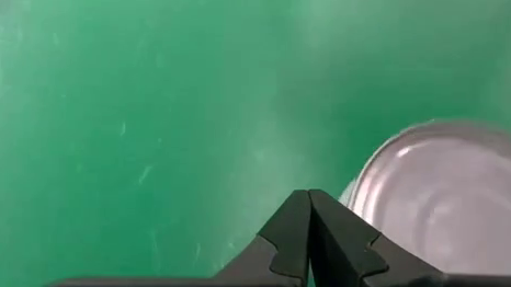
**Question:** how far forward must the claw go to be level with the lid seen at column 460, row 192
**Answer:** About 0.02 m

**Question:** Does the end effector need a leftward or rightward shift to align with the lid seen at column 460, row 192?
**Answer:** Right

